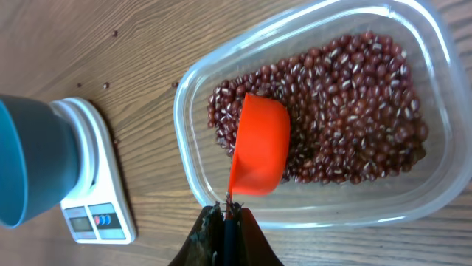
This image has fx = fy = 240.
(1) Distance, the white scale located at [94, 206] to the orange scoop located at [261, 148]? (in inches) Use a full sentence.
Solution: The Euclidean distance from the white scale located at [94, 206] to the orange scoop located at [261, 148] measures 12.5in.
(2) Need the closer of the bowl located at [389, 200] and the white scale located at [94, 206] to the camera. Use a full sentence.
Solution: In this photo, of the bowl located at [389, 200] and the white scale located at [94, 206], the one closer to the camera is the bowl.
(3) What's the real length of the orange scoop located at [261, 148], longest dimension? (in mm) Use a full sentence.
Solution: The length of the orange scoop located at [261, 148] is about 57mm.
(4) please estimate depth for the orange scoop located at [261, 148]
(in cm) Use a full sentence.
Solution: Measured from the camera, the orange scoop located at [261, 148] is 12.9cm away.
